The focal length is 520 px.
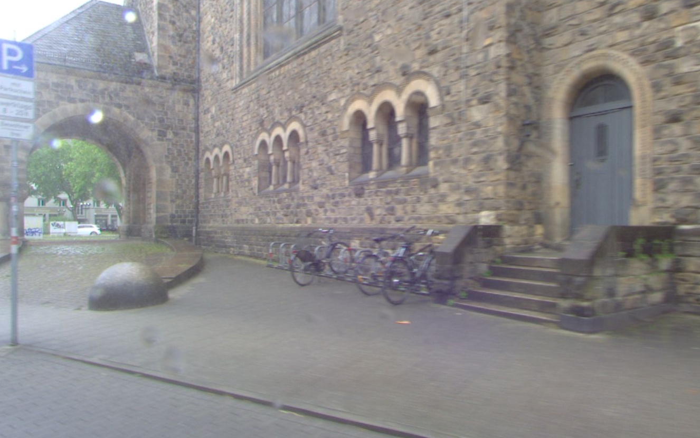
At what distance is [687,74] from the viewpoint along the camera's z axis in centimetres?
729

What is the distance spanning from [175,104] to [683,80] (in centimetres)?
1870

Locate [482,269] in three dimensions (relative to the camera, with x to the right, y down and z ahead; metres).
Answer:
(2.14, 0.78, 8.35)

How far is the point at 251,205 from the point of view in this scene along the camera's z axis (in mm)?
17366

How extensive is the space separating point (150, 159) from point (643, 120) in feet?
61.5

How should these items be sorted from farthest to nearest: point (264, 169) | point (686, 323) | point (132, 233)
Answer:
1. point (132, 233)
2. point (264, 169)
3. point (686, 323)

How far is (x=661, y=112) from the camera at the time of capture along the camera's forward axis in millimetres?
7588

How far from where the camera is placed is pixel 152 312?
816 cm

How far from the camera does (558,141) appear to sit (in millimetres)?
9060

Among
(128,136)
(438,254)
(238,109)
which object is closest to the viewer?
(438,254)

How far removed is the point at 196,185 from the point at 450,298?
16.3m

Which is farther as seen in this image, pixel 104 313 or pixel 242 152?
pixel 242 152

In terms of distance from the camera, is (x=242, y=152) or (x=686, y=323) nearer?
(x=686, y=323)

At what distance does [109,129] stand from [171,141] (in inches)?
151

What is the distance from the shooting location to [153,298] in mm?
8905

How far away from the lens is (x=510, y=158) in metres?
8.66

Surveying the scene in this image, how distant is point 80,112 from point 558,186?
1757 cm

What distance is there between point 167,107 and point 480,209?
16170 mm

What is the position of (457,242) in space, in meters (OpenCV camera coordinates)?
(1.67, 0.35, 8.05)

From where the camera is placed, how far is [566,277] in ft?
20.8

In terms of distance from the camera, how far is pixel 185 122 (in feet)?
71.1

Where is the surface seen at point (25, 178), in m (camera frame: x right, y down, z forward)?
(-11.52, -1.37, 18.51)

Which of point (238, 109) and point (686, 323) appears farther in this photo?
point (238, 109)
